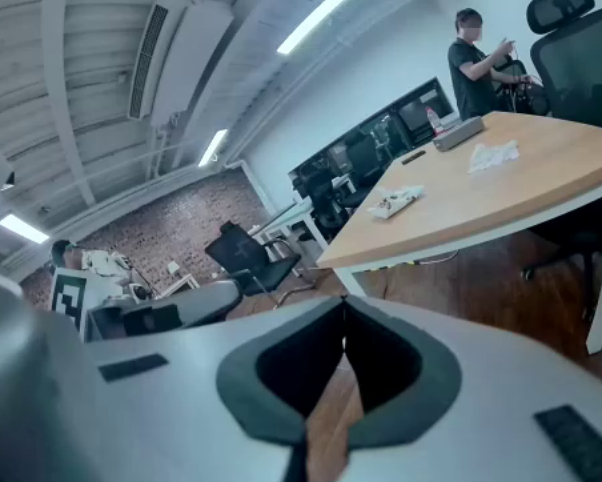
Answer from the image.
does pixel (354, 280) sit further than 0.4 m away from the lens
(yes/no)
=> yes
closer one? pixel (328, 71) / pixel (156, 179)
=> It's pixel (328, 71).
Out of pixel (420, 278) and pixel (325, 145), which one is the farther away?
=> The more distant is pixel (325, 145).
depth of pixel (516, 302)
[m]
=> I'd say 0.63 m.
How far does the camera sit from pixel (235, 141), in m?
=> Pixel (235, 141) sits about 4.09 m away.
